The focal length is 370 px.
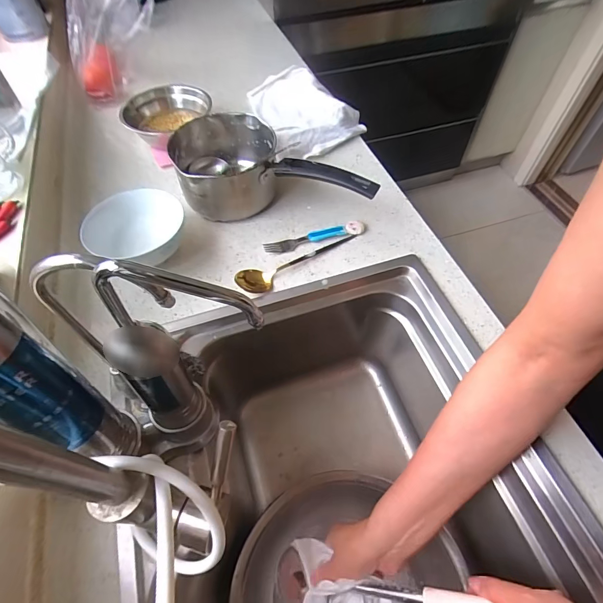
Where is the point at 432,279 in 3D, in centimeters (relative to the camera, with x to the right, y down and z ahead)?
(18.4, -3.0, 51.8)

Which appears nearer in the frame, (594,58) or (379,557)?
(379,557)

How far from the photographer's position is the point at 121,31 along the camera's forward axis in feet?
2.64

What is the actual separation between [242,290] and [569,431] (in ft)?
1.35

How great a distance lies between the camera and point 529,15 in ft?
4.99

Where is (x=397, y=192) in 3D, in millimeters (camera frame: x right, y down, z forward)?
(166, -188, 636)

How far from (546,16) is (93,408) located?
7.284 feet

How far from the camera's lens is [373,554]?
371 mm

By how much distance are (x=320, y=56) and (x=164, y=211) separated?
1.00 m

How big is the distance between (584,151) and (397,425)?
1802 mm

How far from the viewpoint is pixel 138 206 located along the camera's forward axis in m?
0.54

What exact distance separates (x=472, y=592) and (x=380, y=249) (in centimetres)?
41.1

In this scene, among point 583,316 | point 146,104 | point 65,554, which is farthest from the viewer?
point 146,104

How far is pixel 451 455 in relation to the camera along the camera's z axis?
0.35 meters

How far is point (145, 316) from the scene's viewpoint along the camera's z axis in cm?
49.7

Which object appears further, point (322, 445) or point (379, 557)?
point (322, 445)

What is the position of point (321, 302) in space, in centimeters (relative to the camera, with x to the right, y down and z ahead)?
(2.7, 0.1, 50.8)

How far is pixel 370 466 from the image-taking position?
0.59m

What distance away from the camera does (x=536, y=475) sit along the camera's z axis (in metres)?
0.39

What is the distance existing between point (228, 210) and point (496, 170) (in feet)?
6.50

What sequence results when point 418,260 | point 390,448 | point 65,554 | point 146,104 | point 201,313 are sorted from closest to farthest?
point 65,554
point 201,313
point 418,260
point 390,448
point 146,104

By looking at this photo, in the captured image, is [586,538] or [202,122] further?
[202,122]

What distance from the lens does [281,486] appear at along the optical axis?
56.6 centimetres
